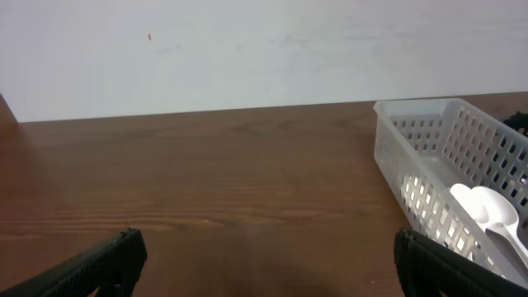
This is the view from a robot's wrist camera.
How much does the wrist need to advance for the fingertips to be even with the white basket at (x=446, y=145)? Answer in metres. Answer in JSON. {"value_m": 0.294}
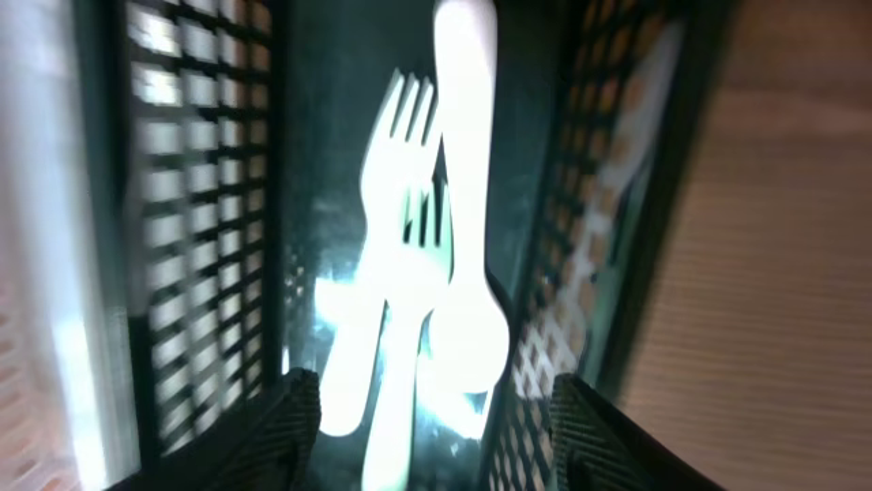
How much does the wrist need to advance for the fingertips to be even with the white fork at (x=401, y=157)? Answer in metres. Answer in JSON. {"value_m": 0.097}
